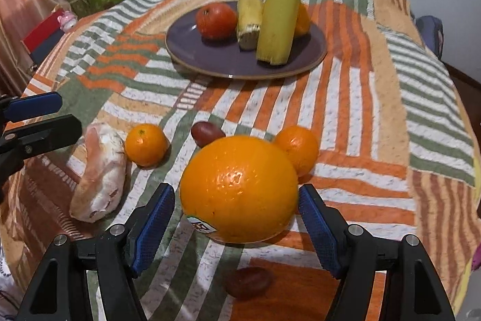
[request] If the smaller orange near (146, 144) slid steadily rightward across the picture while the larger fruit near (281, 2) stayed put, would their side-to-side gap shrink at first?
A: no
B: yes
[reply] B
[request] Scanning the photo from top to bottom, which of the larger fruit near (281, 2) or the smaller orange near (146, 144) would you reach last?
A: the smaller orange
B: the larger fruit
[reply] A
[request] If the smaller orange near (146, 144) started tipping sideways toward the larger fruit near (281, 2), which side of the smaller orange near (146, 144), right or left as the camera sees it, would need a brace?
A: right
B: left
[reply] A
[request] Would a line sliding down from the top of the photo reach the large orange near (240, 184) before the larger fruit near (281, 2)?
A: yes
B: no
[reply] B
